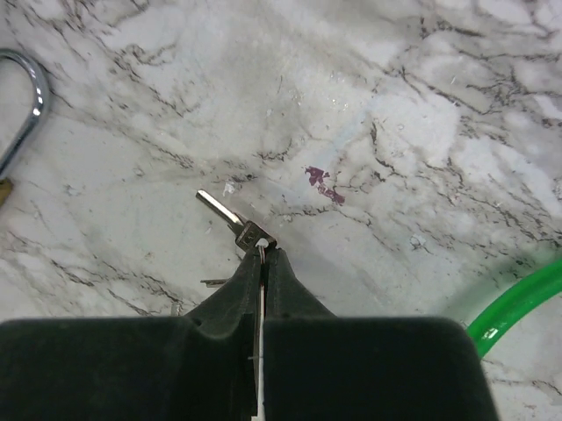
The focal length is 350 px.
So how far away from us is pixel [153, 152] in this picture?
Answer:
Close to 0.187 meters.
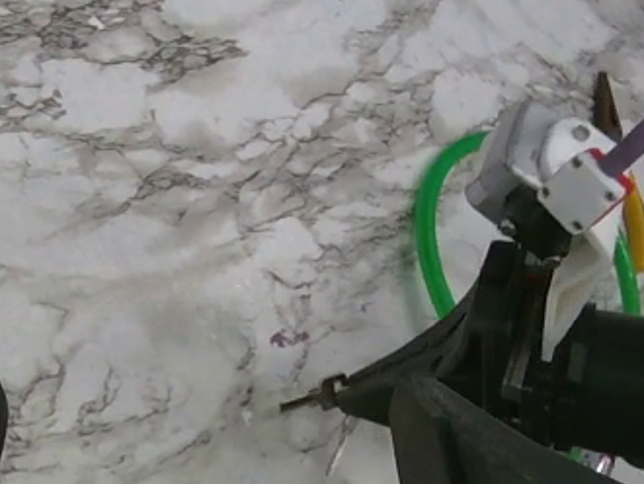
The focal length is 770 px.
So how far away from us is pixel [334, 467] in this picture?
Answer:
Close to 0.417 meters.
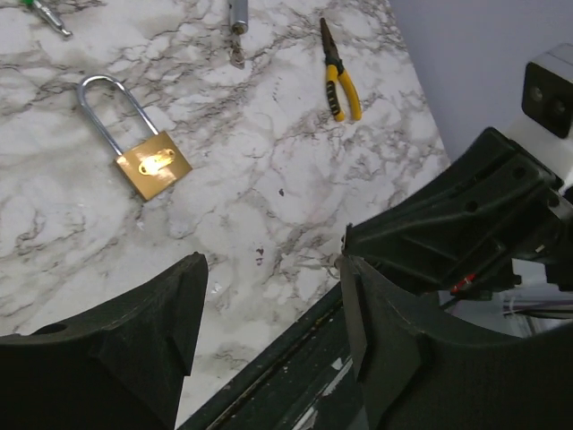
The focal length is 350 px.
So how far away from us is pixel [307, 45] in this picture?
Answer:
Close to 0.503 meters.
